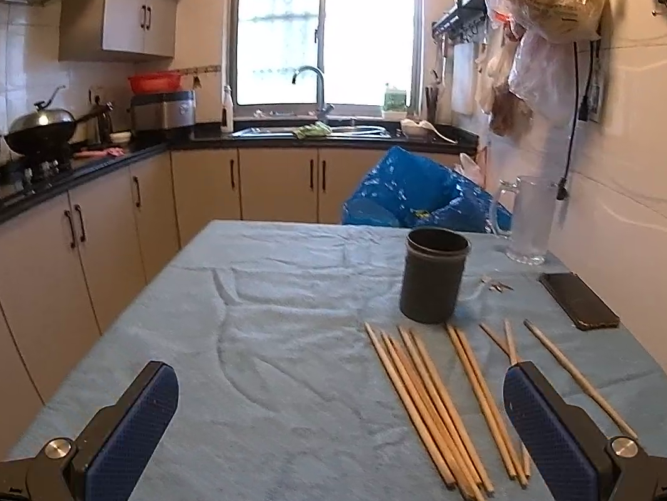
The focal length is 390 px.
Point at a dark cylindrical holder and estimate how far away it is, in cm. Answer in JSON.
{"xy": [433, 274], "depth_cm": 44.2}
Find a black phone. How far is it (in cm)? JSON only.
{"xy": [579, 299], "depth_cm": 50.7}
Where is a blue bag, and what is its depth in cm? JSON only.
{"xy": [407, 193], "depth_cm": 103.4}
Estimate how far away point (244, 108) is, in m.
2.206
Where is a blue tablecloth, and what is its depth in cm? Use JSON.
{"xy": [251, 399], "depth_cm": 33.3}
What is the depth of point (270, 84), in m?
2.160
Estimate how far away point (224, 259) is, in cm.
61.0
